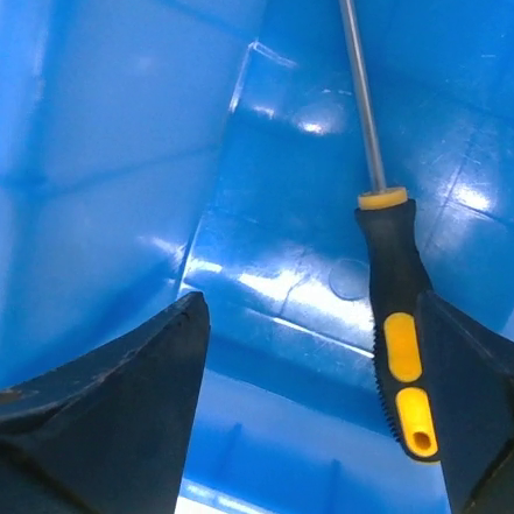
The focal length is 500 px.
(1) how far ahead of the gripper tips is the handle at (395,330) along its axis
Measure in centimetres.
Solution: The handle at (395,330): 0.7 centimetres.
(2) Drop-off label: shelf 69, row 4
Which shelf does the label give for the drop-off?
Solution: The label gives shelf 69.
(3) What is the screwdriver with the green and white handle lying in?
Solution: The screwdriver's handle is black and yellow, not green and white, and it is lying in a blue plastic bin.
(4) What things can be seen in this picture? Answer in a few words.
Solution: A screwdriver, a blue plastic container and two dark gripper fingers.
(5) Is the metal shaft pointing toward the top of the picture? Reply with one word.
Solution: Yes
